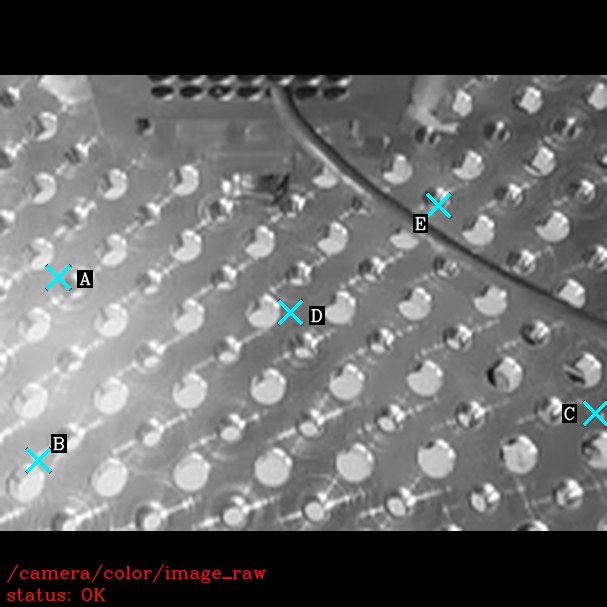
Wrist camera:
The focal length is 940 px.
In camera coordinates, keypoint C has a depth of 9.6 in.
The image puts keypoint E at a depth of 10.4 in.
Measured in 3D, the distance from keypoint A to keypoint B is 1.9 in.
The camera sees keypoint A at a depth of 9.9 in.
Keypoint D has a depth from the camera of 9.9 in.
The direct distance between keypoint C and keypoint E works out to 2.7 in.
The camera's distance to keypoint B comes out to 9.3 in.
